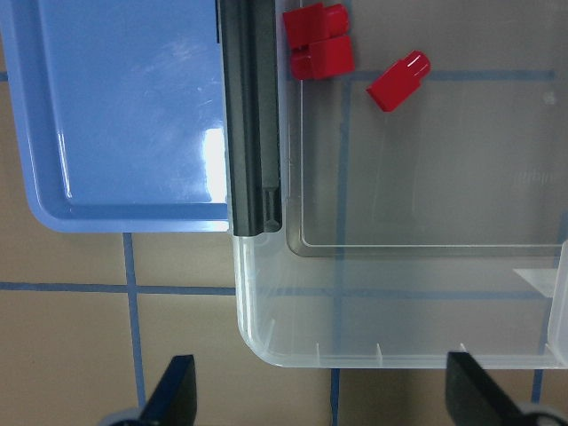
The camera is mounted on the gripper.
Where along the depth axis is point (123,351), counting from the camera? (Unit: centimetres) 50.0 centimetres
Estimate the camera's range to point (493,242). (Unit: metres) 0.446 metres
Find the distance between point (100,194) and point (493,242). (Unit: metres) 0.432 metres
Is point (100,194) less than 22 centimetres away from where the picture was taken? no
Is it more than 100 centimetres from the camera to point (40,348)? no
